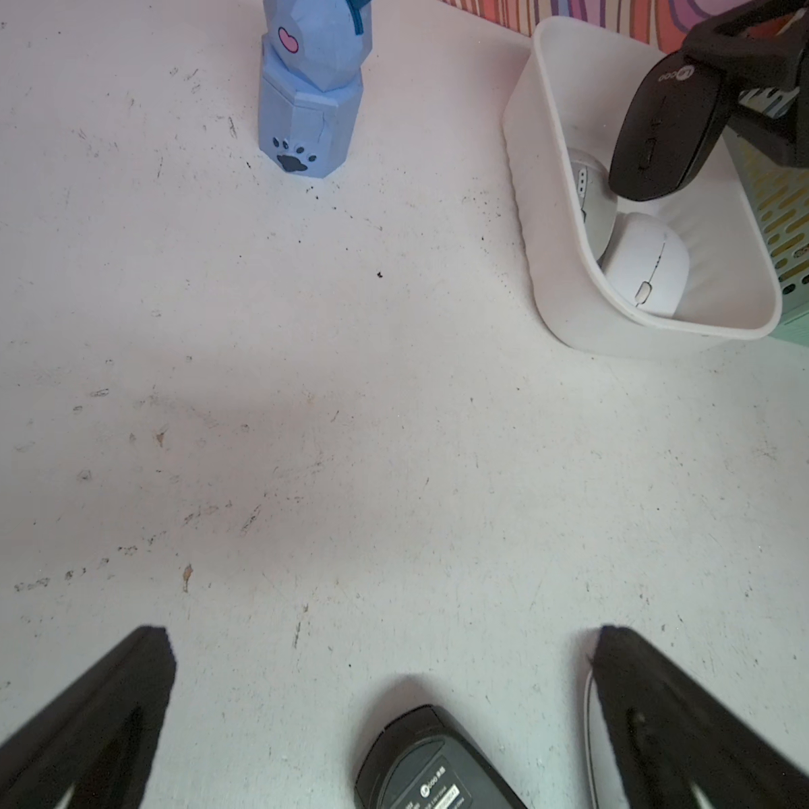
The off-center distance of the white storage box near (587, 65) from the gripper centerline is 166mm to the right.
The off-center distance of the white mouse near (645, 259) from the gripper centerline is 189mm to the right.
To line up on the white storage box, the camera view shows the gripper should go up.
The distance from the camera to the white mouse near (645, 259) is 323mm.
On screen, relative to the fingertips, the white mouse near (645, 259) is higher.
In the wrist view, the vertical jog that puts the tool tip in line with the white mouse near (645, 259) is 25mm up.
